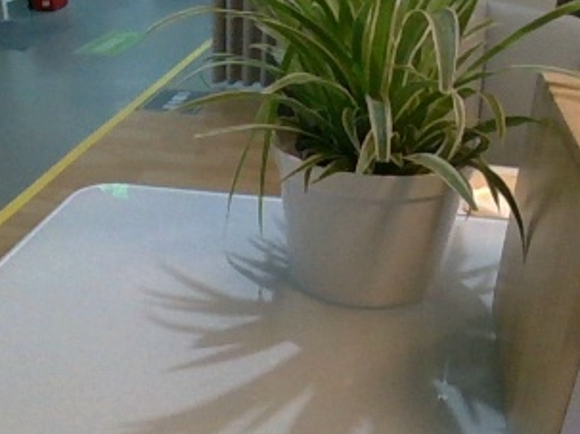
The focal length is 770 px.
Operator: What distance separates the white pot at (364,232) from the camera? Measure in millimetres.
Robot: The white pot at (364,232) sits about 619 millimetres away.
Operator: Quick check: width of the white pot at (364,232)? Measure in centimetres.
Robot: Something like 13.5 centimetres.
